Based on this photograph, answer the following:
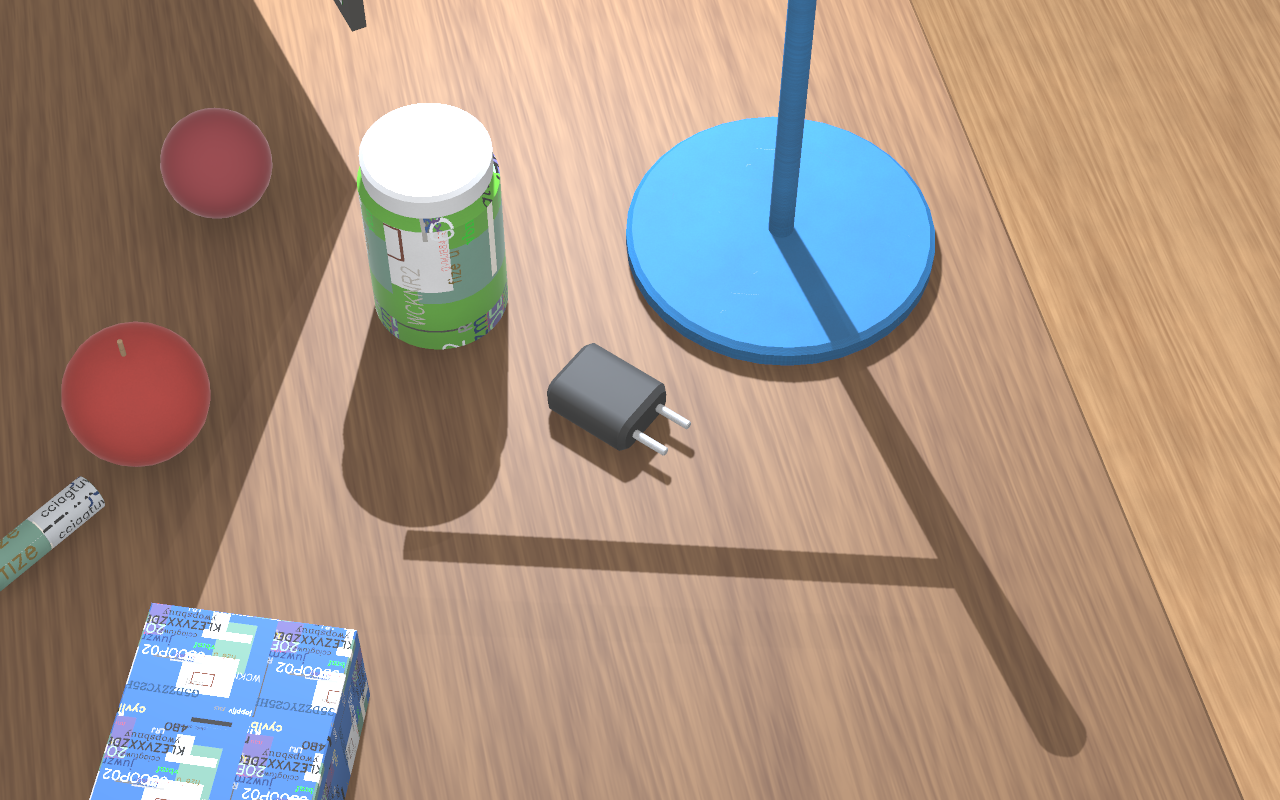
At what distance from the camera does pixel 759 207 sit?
1.12 m

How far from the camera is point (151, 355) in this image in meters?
1.00

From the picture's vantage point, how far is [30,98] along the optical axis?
1180mm

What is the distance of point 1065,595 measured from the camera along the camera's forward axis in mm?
1005

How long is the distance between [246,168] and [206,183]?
0.02m

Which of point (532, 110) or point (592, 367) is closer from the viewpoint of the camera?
point (592, 367)

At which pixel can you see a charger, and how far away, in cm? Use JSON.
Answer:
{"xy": [610, 398], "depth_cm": 104.1}

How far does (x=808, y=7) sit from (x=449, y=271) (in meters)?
0.21

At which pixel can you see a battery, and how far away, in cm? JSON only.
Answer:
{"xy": [47, 528], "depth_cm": 100.3}

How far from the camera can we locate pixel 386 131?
1.01 metres

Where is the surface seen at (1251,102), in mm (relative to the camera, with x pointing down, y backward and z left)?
(-307, -2238, -631)

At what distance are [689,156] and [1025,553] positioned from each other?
0.28 metres

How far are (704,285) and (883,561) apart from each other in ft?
0.57

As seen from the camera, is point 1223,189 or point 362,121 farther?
point 1223,189

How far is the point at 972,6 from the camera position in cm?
231.6

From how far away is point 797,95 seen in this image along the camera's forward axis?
1024 mm

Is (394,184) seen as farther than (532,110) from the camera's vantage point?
No

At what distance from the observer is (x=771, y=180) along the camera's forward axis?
44.55 inches

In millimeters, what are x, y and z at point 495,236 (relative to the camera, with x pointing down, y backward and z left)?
(-78, -1036, 69)
